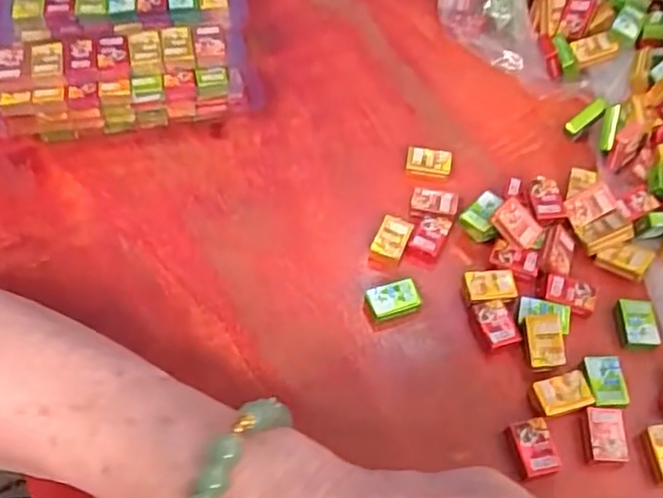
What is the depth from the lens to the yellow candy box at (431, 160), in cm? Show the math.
Edges: (405, 158), (452, 166)
Real size across the view ~ 2.7 cm
Size in the image = sqrt((452 - 405)**2 + (166 - 158)**2) = 48 px
Focal length ~ 640 px
Distance from the camera = focal length * real size / size in the image = 640 * 2.7 / 48 = 36.0 cm
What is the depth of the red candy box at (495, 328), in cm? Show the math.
Edges: (484, 302), (503, 347)
Real size across the view ~ 2.5 cm
Size in the image = sqrt((503 - 484)**2 + (347 - 302)**2) = 49 px
Distance from the camera = focal length * real size / size in the image = 640 * 2.5 / 49 = 32.7 cm
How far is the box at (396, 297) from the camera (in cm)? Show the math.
Edges: (366, 308), (419, 292)
Real size across the view ~ 2.8 cm
Size in the image = sqrt((419 - 366)**2 + (308 - 292)**2) = 55 px
Distance from the camera = focal length * real size / size in the image = 640 * 2.8 / 55 = 32.6 cm
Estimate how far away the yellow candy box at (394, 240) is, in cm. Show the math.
Edges: (399, 217), (383, 258)
Real size across the view ~ 2.3 cm
Size in the image = sqrt((399 - 383)**2 + (258 - 217)**2) = 44 px
Distance from the camera = focal length * real size / size in the image = 640 * 2.3 / 44 = 33.5 cm
